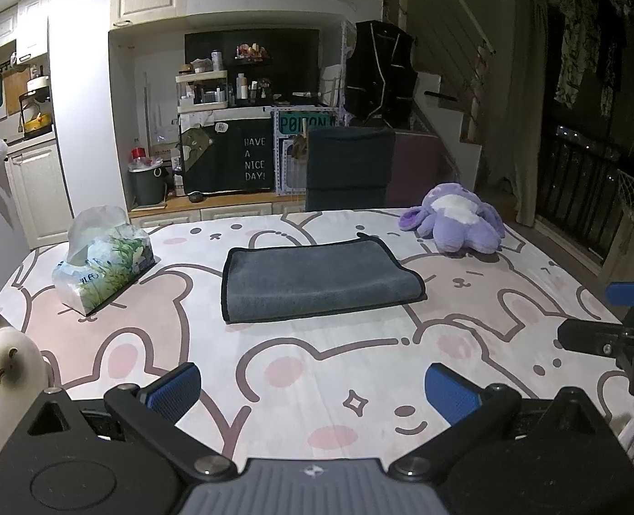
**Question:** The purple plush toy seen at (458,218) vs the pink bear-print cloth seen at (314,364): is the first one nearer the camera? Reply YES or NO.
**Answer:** NO

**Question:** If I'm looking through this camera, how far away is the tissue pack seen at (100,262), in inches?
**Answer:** Roughly 17.7 inches

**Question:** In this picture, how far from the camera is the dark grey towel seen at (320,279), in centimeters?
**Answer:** Roughly 52.7 centimeters

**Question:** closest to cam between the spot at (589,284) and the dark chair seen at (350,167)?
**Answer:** The dark chair seen at (350,167)

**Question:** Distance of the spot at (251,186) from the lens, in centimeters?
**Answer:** Roughly 223.8 centimeters

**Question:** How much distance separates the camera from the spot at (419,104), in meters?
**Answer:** Roughly 2.090 meters

